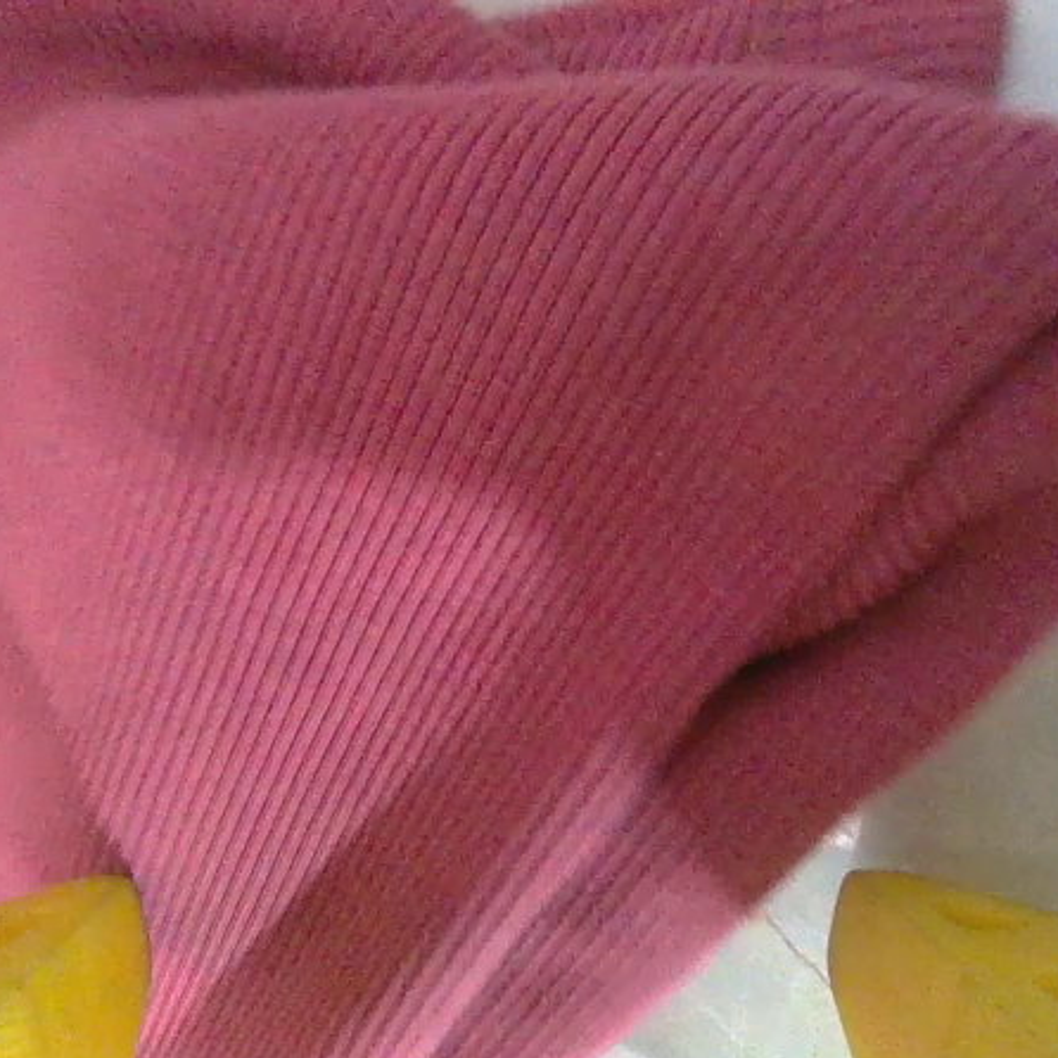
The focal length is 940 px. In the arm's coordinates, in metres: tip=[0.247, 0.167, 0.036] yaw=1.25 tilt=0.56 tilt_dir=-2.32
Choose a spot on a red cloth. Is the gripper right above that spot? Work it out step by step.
Red cloth: pixel (394, 480)
Going straight down, the gripper lands at: (485, 924)
Gap right in the image ~ -0.005 m
Gap up in the image ~ 0.045 m
Image right, in the arm's axes = (cos(yaw), sin(yaw)) = (cos(1.25), sin(1.25)) = (0.315, 0.949)
Image up, in the arm's axes = (-sin(yaw), cos(yaw)) = (-0.949, 0.315)
Move = gap right * image right + gap up * image up = -0.005 * (0.315, 0.949) + 0.045 * (-0.949, 0.315) = (-0.044, 0.009) m
New position = tip + move = (0.247, 0.167) + (-0.044, 0.009) = (0.203, 0.176) m
Length of the move = sqrt((-0.044)**2 + 0.009**2) = 0.045 m
Lined up (within 0.02 m)? 0.045 >= 0.02, so no
